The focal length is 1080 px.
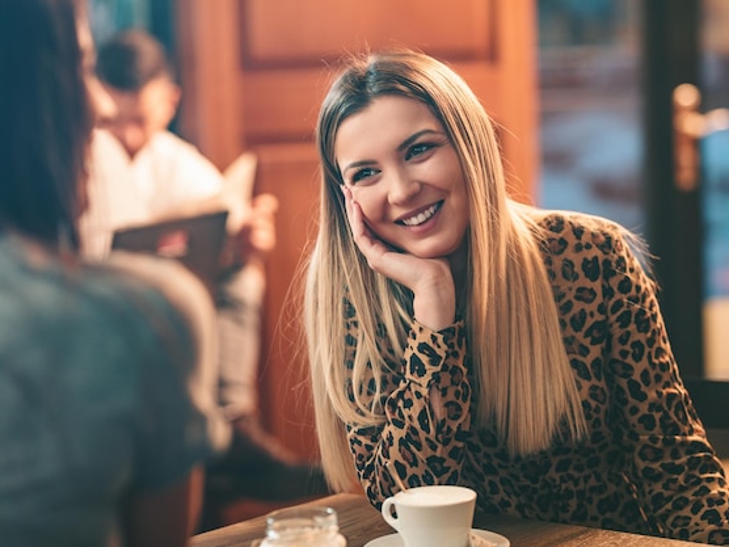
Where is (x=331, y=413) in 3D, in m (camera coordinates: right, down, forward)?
(-0.04, 0.18, 1.38)

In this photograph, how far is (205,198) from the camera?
120 inches

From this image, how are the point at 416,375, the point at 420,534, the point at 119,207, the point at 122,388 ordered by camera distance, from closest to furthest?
the point at 122,388 → the point at 420,534 → the point at 416,375 → the point at 119,207

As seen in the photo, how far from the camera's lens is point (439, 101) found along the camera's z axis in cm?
127

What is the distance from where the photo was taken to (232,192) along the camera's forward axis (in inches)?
121

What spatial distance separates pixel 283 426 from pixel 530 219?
1.89 meters

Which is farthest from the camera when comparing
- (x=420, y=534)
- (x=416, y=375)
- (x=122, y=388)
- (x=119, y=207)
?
(x=119, y=207)

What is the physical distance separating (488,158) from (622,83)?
3306 millimetres

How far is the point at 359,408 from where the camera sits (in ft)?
4.40

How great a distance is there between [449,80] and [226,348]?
191cm

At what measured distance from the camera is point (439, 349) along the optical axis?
1282mm

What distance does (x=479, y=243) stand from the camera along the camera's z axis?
1.30 m

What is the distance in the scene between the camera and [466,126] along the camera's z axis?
50.8 inches

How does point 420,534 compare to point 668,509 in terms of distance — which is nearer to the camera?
point 420,534

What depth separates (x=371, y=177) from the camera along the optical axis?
4.23 ft

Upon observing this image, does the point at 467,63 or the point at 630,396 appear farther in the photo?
the point at 467,63

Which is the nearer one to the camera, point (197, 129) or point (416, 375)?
point (416, 375)

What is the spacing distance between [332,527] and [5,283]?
420 mm

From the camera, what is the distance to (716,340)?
397 cm

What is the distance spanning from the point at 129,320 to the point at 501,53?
2.86 m

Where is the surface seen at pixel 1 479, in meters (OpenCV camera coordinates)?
(-0.21, 0.12, 0.64)

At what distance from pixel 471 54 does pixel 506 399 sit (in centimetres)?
221

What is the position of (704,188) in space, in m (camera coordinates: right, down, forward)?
(1.21, -0.30, 3.84)
